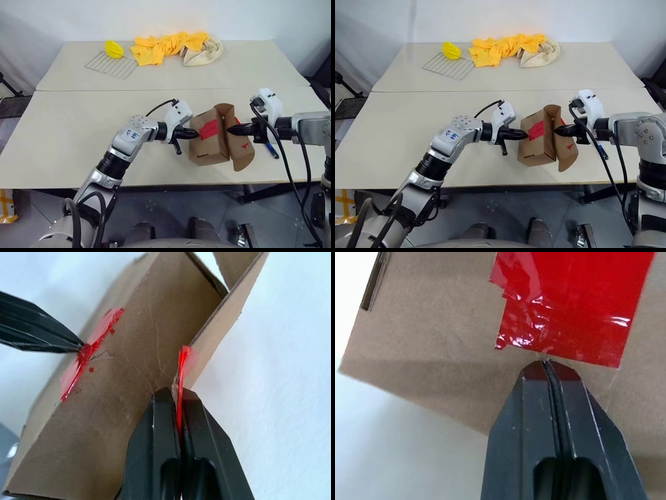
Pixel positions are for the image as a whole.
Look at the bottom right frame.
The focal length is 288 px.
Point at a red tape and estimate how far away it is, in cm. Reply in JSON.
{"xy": [572, 305], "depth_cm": 9.8}
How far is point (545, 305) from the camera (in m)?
0.10
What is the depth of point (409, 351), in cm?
10.7
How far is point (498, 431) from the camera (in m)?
0.07
